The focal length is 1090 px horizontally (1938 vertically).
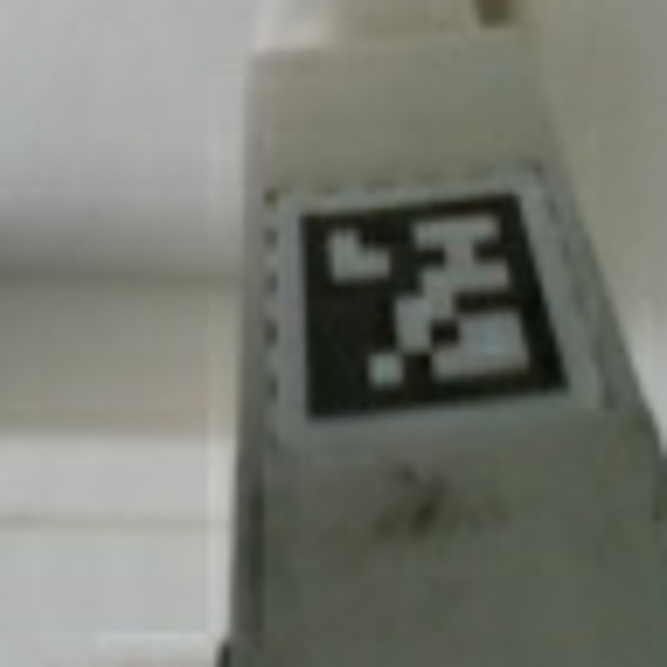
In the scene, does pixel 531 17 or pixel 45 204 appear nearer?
pixel 531 17

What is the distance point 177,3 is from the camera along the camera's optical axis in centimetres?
15.2

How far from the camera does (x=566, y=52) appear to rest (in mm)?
130

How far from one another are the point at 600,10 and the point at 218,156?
0.189 feet

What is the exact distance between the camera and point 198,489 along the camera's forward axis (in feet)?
0.48

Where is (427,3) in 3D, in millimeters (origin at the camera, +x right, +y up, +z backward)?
(12, 24, -139)

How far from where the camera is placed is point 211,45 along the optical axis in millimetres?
154

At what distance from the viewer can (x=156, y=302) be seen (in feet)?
0.53

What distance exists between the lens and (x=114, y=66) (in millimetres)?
154

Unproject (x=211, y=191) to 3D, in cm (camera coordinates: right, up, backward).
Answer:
(-1.8, 1.2, -16.0)

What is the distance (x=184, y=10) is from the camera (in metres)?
0.15

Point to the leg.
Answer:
(468, 524)

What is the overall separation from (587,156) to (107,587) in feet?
0.23

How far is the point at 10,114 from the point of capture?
15.6 cm

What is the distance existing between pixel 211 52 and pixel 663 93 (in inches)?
2.45

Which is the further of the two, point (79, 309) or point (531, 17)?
point (79, 309)

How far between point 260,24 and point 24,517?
0.157ft
